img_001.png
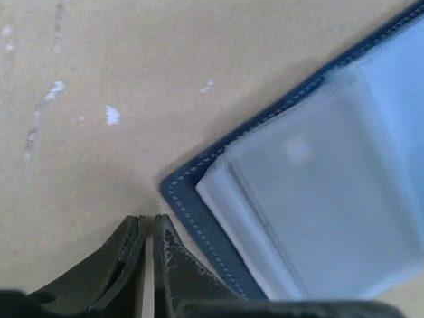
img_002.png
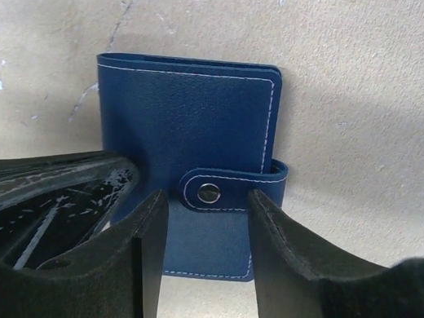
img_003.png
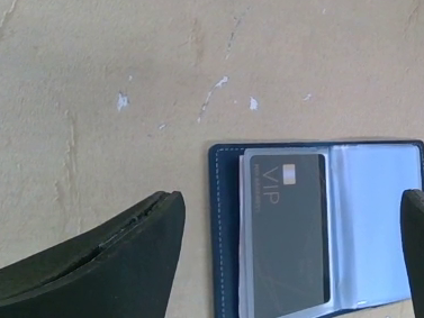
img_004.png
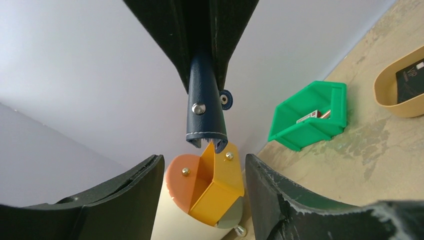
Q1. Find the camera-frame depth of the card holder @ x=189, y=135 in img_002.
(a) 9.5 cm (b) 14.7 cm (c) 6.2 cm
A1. (b) 14.7 cm

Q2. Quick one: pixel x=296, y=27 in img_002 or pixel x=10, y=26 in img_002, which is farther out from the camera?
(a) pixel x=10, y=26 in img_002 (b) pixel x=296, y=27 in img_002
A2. (a) pixel x=10, y=26 in img_002

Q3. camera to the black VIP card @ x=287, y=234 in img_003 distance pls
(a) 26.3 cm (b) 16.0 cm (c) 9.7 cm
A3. (a) 26.3 cm

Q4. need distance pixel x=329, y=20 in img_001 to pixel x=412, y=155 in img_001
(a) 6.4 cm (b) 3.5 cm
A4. (a) 6.4 cm

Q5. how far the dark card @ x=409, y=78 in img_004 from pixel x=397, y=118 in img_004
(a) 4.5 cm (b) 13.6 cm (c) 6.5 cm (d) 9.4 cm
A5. (c) 6.5 cm

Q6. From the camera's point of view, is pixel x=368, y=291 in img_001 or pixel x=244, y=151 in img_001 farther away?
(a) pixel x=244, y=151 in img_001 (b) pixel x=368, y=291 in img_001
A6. (b) pixel x=368, y=291 in img_001

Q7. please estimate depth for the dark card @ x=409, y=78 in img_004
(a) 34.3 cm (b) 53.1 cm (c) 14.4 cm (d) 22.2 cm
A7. (a) 34.3 cm

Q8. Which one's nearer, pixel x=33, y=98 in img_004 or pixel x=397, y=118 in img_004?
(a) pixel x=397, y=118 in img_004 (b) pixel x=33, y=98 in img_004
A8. (a) pixel x=397, y=118 in img_004

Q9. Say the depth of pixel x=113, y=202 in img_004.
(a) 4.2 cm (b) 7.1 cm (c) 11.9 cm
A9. (b) 7.1 cm

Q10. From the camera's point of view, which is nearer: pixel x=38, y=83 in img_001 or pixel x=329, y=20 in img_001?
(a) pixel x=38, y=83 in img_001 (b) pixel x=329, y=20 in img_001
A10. (a) pixel x=38, y=83 in img_001

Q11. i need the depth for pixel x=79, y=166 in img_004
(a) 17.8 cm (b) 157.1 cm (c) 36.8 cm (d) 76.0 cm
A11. (d) 76.0 cm

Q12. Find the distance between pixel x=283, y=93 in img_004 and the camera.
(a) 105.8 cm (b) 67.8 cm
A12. (b) 67.8 cm

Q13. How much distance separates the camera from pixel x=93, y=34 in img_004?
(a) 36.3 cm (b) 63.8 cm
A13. (b) 63.8 cm

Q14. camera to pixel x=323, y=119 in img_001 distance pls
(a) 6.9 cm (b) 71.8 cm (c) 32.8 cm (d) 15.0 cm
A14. (d) 15.0 cm

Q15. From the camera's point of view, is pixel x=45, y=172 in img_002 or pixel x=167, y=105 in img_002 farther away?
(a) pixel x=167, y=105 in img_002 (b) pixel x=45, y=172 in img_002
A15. (a) pixel x=167, y=105 in img_002

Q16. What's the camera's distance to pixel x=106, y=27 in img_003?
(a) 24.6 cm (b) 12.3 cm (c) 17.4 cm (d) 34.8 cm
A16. (a) 24.6 cm

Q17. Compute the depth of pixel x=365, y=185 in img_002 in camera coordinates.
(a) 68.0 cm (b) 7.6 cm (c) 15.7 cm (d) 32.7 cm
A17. (c) 15.7 cm

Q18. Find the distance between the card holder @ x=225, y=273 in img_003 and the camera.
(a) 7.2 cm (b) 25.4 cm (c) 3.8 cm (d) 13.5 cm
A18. (b) 25.4 cm

